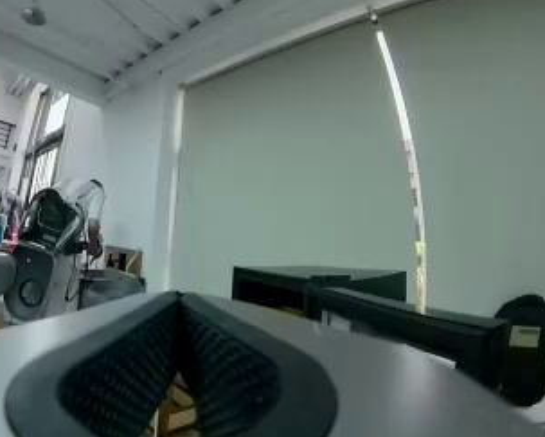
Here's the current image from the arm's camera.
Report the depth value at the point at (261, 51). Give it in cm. 186
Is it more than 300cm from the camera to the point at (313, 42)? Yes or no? No
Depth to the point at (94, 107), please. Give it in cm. 264
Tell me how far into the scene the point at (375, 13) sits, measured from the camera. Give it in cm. 154
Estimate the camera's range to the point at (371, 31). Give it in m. 1.57
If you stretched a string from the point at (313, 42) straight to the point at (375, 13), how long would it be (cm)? 46
